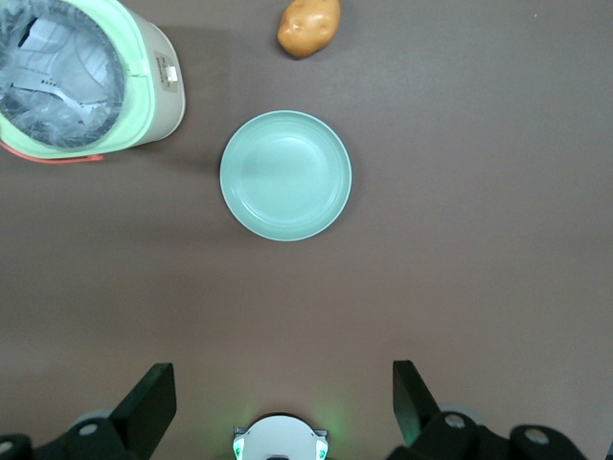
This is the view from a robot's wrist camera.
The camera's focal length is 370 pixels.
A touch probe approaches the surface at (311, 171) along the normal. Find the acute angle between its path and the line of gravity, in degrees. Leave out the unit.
2
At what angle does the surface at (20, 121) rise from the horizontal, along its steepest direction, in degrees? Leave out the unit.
4
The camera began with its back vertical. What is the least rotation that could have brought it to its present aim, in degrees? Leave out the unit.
73
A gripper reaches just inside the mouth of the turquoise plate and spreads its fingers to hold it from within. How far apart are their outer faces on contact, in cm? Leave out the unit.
18
